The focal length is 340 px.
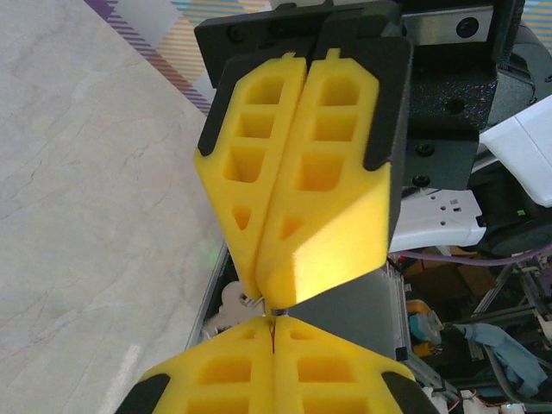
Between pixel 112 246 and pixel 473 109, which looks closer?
pixel 473 109

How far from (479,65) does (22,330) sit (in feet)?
1.236

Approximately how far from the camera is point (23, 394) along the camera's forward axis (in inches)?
11.02

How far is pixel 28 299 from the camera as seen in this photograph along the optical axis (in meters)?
0.310

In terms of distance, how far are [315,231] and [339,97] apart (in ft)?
0.132

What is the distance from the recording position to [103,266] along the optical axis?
1.224 feet

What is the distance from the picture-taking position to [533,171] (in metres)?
0.276

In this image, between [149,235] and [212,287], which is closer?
[149,235]

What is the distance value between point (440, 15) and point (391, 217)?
67mm

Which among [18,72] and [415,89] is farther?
[18,72]

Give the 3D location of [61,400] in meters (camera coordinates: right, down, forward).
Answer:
(-0.185, 0.170, 0.296)

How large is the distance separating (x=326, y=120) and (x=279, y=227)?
0.097 ft

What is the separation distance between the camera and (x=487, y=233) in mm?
362

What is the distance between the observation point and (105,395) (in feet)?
1.055

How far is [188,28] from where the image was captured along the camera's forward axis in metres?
0.586

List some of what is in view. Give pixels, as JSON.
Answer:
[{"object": "key", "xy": [250, 300]}]

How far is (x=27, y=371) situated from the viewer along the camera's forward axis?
28.8 centimetres

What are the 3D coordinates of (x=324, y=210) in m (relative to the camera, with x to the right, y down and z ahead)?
(0.012, 0.000, 0.073)
